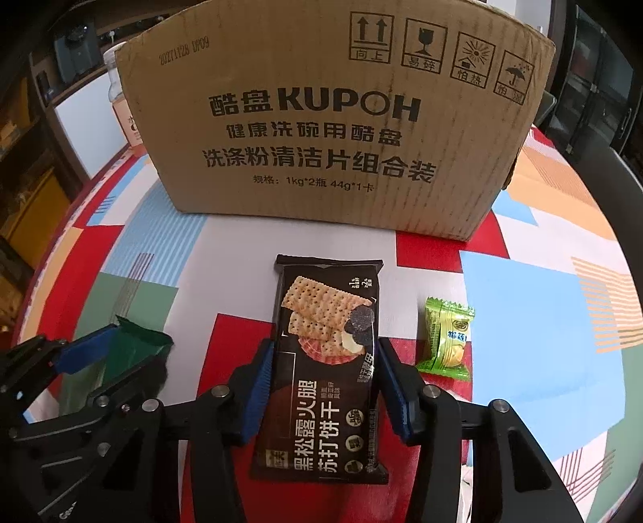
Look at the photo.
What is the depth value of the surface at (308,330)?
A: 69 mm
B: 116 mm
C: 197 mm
B
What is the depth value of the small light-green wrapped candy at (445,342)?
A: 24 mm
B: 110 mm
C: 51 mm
B
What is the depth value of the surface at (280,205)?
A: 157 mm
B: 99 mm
A
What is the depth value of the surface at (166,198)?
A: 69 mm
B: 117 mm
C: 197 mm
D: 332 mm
C
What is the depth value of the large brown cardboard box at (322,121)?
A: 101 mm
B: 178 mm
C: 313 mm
A
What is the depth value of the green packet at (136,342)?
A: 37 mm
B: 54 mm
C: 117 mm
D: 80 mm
C
